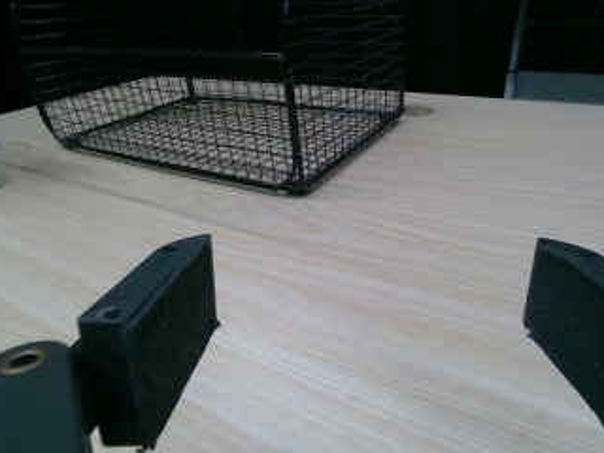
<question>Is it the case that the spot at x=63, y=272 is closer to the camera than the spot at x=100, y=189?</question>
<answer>Yes</answer>
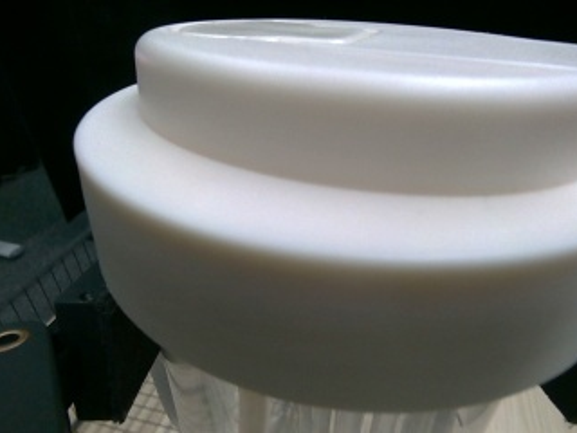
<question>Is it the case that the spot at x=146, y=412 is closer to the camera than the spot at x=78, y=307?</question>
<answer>No</answer>
